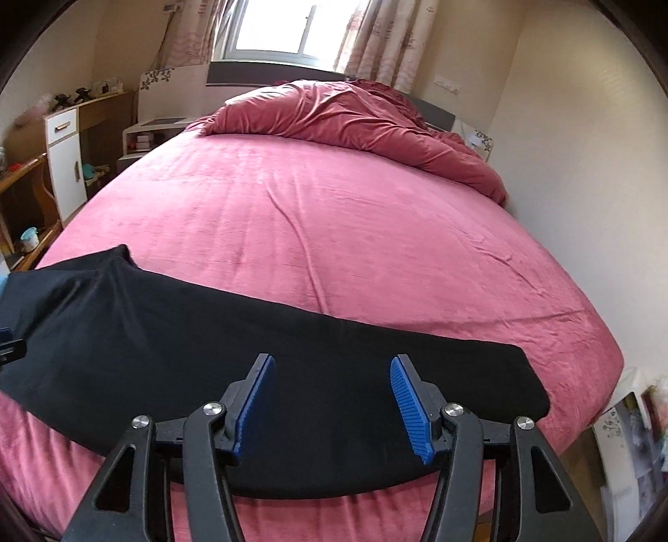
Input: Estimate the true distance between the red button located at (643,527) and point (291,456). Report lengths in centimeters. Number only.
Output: Not in this picture
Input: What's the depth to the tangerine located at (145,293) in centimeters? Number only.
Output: Not in frame
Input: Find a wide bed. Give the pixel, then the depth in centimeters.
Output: (375,233), 51.4 centimetres
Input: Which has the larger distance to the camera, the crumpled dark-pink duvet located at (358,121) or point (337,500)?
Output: crumpled dark-pink duvet located at (358,121)
